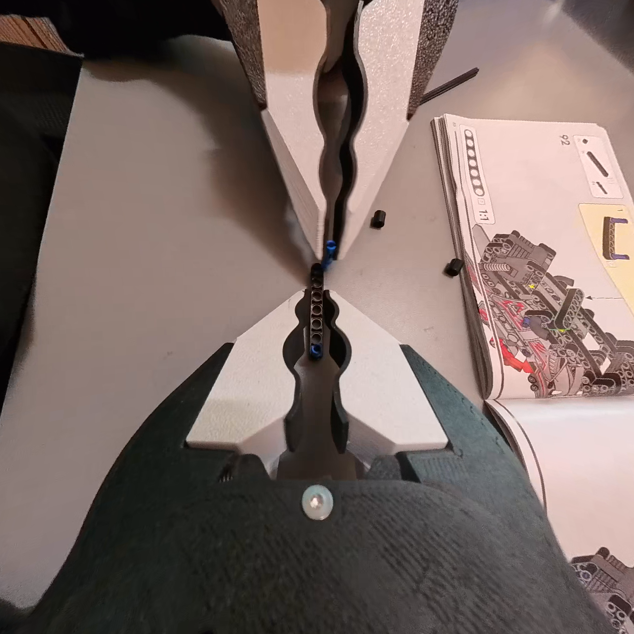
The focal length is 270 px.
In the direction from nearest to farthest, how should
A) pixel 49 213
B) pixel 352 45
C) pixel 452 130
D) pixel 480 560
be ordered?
pixel 480 560 < pixel 352 45 < pixel 49 213 < pixel 452 130

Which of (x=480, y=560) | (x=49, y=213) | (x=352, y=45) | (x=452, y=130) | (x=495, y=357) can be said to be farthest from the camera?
(x=452, y=130)

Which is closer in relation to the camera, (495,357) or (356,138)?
(356,138)

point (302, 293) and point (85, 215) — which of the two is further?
point (85, 215)

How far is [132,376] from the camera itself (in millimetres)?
140

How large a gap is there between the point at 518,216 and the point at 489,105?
0.102 metres

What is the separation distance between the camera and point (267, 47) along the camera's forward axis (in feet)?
0.319

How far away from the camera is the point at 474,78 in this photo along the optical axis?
0.692 ft

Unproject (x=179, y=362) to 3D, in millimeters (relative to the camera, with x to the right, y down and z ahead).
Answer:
(-74, 24, 143)

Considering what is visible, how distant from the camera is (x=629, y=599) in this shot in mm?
118

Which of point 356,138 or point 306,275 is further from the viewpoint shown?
point 306,275

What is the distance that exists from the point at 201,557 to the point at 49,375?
153 mm

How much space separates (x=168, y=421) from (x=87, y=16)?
0.893ft

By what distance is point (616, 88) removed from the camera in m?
0.215

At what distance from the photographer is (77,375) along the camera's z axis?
13.8 cm

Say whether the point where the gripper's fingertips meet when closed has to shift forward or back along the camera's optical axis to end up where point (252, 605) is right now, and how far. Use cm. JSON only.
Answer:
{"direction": "back", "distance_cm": 11.4}

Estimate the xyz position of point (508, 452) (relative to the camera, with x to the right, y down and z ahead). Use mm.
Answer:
(45, 32, 62)

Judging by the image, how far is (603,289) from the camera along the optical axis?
0.514 ft

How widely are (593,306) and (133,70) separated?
345mm

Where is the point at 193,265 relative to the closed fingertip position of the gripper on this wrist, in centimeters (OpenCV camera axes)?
(-7.4, -1.6, 0.5)

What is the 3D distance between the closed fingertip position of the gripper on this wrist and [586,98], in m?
0.272

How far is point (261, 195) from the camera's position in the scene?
0.173 metres

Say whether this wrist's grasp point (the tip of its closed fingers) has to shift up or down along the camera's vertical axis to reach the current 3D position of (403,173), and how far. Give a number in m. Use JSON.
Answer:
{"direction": "up", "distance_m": 0.085}

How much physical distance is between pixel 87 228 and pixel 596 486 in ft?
0.971

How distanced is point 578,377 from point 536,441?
0.046m

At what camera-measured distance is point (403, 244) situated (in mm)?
169

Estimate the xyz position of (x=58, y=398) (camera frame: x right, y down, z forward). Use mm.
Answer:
(-131, 41, 135)
